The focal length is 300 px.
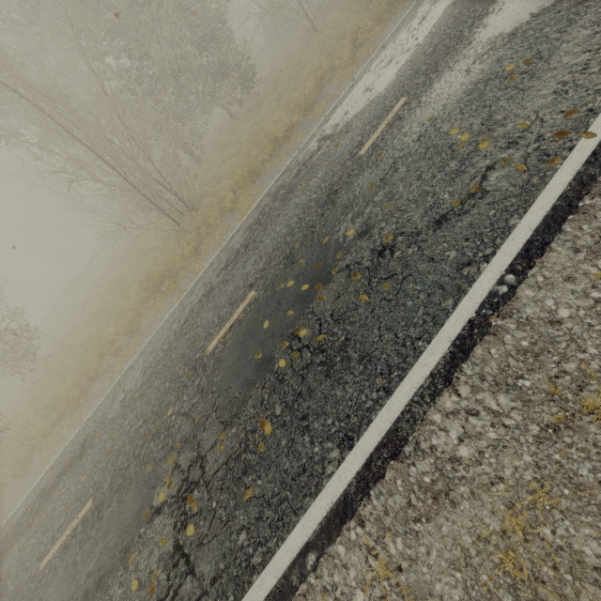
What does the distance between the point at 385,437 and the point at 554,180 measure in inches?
127

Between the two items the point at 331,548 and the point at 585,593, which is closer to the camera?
the point at 585,593

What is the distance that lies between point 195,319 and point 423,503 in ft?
19.2

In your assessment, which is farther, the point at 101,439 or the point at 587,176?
the point at 101,439

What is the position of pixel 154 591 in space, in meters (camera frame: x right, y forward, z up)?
(-1.78, 3.67, -3.55)

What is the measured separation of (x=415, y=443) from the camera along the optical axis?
282 centimetres

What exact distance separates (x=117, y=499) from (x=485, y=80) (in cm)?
916

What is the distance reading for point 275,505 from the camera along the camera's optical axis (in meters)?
3.26

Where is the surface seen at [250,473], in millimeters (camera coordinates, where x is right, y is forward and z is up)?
(-614, 3674, -2118)

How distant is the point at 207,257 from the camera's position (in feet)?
32.1

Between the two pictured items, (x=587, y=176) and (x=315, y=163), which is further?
(x=315, y=163)

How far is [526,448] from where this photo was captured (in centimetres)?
234

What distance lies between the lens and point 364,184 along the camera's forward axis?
17.6ft

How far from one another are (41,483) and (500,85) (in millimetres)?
13378

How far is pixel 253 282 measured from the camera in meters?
6.14

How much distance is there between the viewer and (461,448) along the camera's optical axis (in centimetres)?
260

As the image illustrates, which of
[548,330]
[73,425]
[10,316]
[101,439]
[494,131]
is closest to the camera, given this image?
[548,330]

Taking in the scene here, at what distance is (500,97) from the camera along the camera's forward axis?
431 centimetres

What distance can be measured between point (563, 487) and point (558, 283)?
170cm

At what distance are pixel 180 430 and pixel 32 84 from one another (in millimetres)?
11730

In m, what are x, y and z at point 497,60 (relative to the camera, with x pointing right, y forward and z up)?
(3.14, 4.80, 3.83)

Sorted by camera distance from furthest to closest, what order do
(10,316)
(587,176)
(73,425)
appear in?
(10,316)
(73,425)
(587,176)
